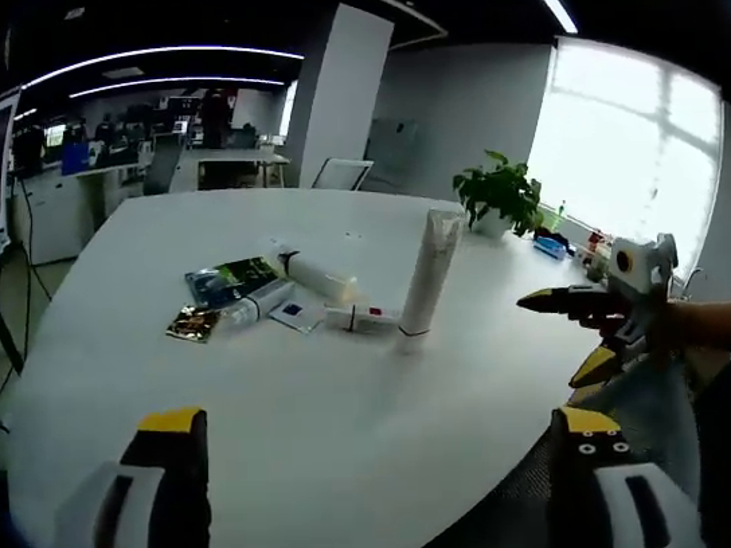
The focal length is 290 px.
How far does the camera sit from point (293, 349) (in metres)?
0.329

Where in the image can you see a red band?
(374, 310)

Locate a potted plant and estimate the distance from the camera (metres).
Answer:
[499, 192], 0.923 metres

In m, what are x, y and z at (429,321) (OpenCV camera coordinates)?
(0.080, 0.060, 0.345)

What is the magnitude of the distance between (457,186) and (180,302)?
1037 mm

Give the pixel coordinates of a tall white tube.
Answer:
[427,277]

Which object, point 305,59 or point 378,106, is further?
point 378,106

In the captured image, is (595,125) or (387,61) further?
(387,61)

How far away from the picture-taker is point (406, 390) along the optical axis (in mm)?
301

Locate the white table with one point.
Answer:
(309,419)

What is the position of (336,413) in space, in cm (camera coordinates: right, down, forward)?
(-3.0, 13.8, 25.8)

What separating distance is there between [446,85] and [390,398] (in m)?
3.506

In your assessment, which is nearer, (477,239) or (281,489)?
(281,489)

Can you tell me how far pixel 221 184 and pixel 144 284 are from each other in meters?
3.295

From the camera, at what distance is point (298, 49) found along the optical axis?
3623mm

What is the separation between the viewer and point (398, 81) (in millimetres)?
3296

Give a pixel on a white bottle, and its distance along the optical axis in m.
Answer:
(312,277), 0.450 m

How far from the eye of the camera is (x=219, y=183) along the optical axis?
308.2cm

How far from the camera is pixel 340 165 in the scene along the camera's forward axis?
130.4 cm

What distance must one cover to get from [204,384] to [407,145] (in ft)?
11.507

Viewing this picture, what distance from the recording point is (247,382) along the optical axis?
26.8 cm

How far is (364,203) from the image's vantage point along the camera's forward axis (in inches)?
43.62
